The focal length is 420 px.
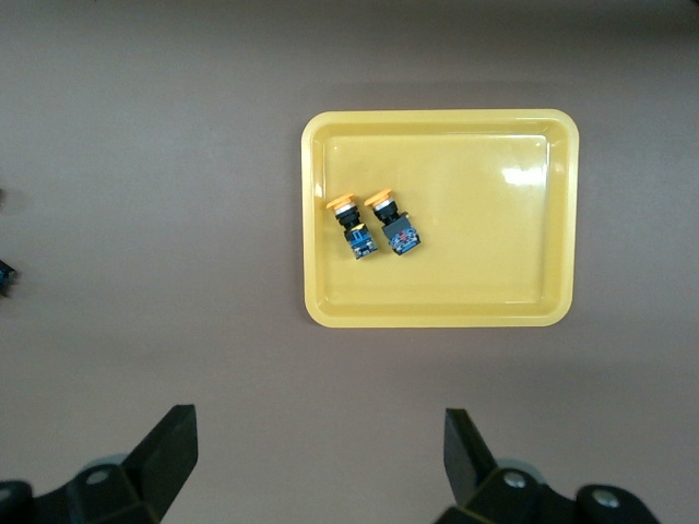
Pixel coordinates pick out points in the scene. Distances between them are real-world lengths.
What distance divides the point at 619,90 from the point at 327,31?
0.370 metres

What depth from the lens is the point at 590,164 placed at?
529mm

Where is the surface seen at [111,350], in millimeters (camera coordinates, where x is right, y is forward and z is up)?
(-328, 572, -119)

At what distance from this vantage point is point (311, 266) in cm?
52.6

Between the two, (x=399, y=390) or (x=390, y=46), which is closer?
(x=390, y=46)

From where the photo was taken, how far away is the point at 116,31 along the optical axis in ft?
1.727

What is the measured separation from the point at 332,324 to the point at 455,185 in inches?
9.32

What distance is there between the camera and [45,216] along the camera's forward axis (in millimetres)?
554

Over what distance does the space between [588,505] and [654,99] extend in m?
0.591

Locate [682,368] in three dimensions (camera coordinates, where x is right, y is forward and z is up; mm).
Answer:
(436, 554, -139)

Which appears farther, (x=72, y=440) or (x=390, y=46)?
(x=72, y=440)

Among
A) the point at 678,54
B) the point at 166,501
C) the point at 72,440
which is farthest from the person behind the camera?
the point at 72,440

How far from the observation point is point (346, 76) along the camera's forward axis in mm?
526

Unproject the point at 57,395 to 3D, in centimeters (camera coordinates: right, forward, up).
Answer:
(-41.0, 58.1, -18.4)

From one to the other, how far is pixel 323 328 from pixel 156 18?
1.462ft

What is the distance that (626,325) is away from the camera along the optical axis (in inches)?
21.63

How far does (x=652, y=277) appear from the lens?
542 millimetres

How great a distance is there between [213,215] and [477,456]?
497 mm

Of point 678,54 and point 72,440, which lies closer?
point 678,54

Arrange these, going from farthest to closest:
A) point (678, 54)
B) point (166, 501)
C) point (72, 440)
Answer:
1. point (72, 440)
2. point (678, 54)
3. point (166, 501)

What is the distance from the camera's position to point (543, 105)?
0.523 metres

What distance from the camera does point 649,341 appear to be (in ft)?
1.807

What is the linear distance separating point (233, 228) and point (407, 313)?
251 millimetres
